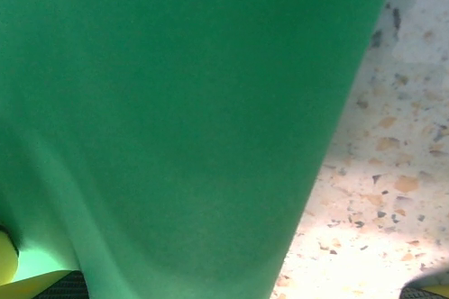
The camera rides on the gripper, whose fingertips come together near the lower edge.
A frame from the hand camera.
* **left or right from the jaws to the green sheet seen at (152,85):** Left
